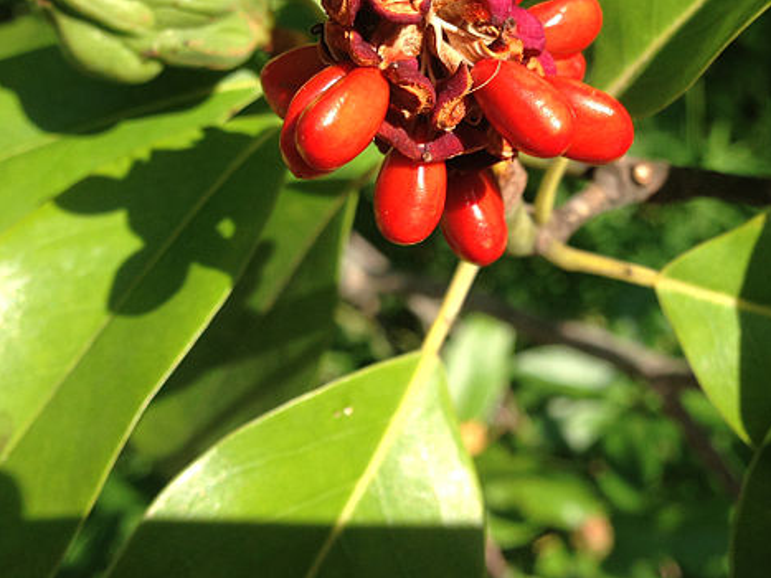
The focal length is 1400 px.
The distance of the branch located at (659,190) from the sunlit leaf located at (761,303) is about twenty-four millimetres.
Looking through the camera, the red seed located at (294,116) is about one hundred fifty-five millimetres away.
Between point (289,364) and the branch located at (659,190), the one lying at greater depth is point (289,364).
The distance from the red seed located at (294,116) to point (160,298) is sixty millimetres.
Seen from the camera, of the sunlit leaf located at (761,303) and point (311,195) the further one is point (311,195).
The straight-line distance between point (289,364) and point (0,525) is eighty millimetres.
